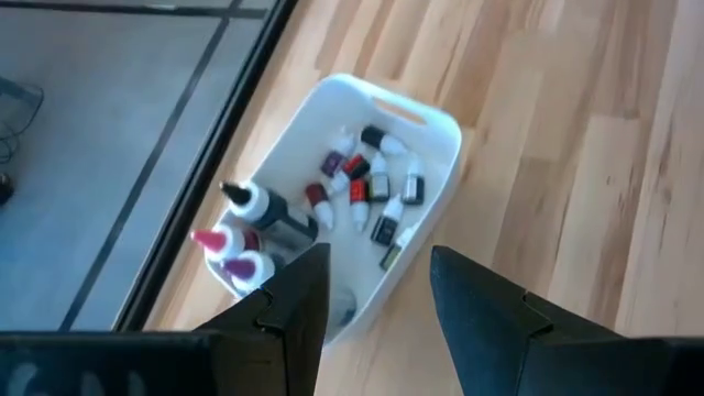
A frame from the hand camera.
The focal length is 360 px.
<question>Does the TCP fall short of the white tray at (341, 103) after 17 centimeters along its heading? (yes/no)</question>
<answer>Yes.</answer>
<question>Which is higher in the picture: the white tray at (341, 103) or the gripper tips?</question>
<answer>The white tray at (341, 103).</answer>
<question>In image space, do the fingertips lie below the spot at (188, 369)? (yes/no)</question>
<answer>No.</answer>
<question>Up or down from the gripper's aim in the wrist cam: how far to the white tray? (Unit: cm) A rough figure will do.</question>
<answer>Up 3 centimeters.</answer>
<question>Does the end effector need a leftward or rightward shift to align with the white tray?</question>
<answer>Left.</answer>
